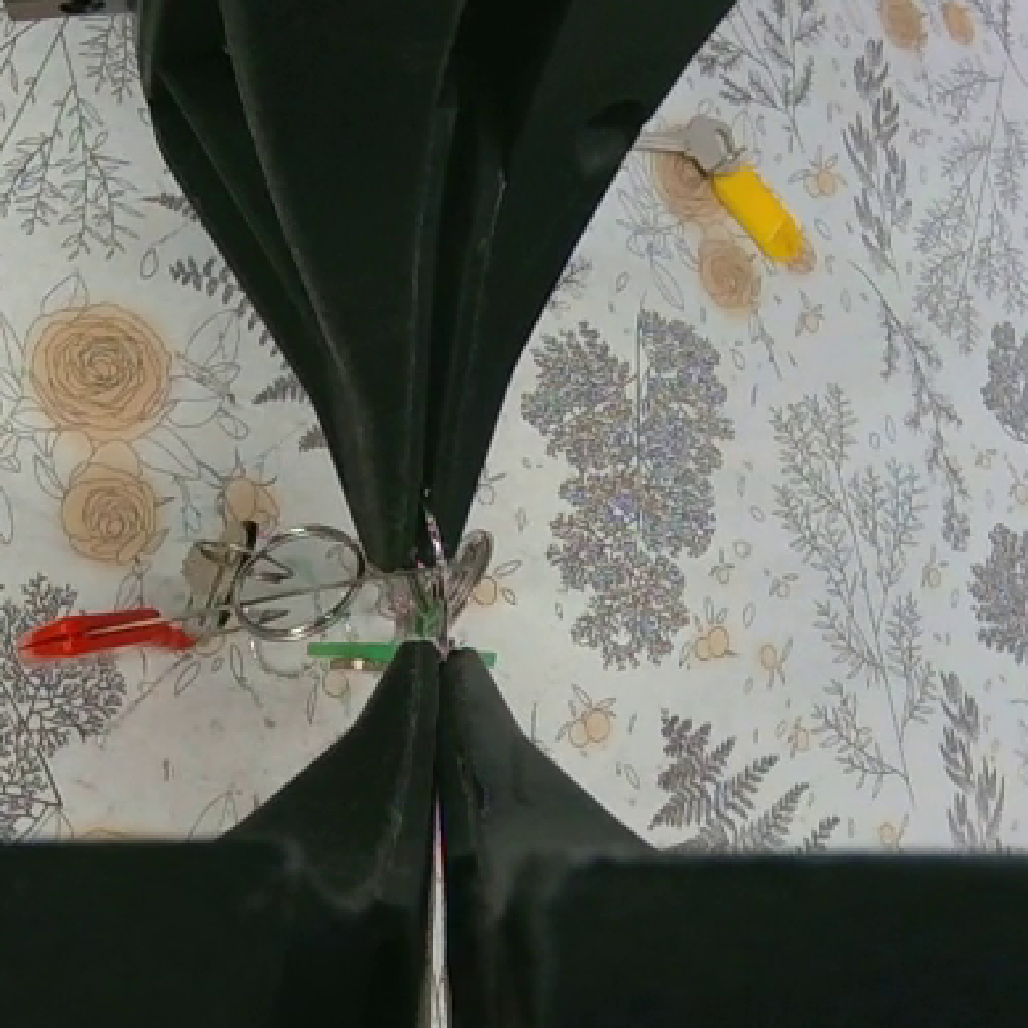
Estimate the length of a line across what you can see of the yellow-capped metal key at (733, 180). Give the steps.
Real span ≈ 6.6 cm
Opposite edges: (674, 129), (798, 236)
Apparent span = √((798 - 674)² + (236 - 129)²) = 164 px
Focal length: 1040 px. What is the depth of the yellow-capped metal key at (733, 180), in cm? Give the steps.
Distance = focal length · real span / apparent span = 1040 · 6.6 / 164 = 41.9 cm
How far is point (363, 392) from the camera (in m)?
0.129
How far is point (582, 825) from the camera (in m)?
0.085
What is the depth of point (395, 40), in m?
0.084
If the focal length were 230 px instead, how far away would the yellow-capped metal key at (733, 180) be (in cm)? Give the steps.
Distance = focal length · real span / apparent span = 230 · 6.6 / 164 = 9.3 cm
